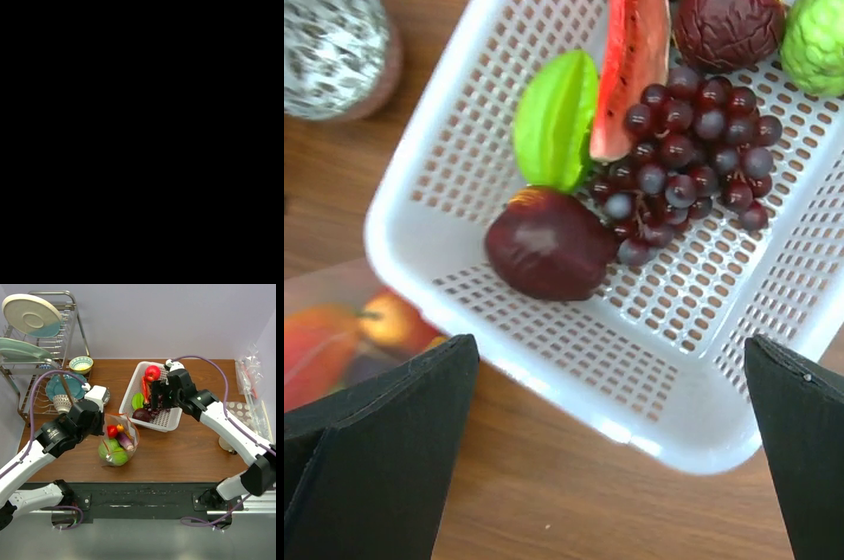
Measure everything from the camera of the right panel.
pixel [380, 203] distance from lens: 0.293 meters
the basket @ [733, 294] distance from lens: 0.329 meters
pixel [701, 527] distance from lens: 0.340 meters
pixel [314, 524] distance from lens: 0.073 meters
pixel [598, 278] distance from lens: 0.300 meters
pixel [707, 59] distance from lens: 0.294 meters
